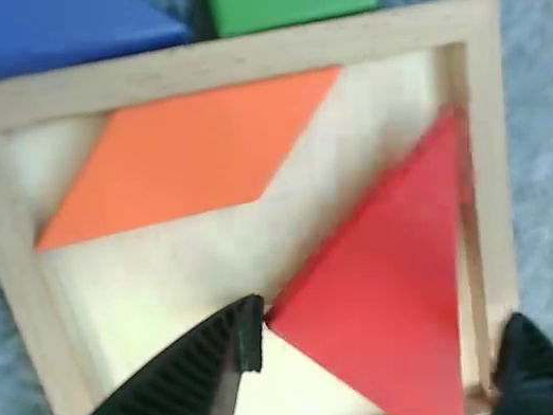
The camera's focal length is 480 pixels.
<question>Depth estimate for the spot at 243,214, please. In mm, please. No need to be exact. Spell it out.</question>
<answer>one hundred seventeen millimetres</answer>
<question>Depth estimate for the spot at 550,151, please. In mm, please. No need to be exact. Spell it out.</question>
<answer>one hundred twenty-nine millimetres</answer>
<question>Depth estimate for the wooden tray at 191,273, please. In mm, please. No need to be exact. Spell it out.</question>
<answer>one hundred eighteen millimetres</answer>
<question>Depth estimate for the spot at 268,151, please. In mm, please. No need to be exact. Spell it out.</question>
<answer>one hundred seven millimetres</answer>
<question>Depth estimate for the spot at 255,385, please. In mm, please. No need to be exact. Spell it out.</question>
<answer>one hundred twenty-eight millimetres</answer>
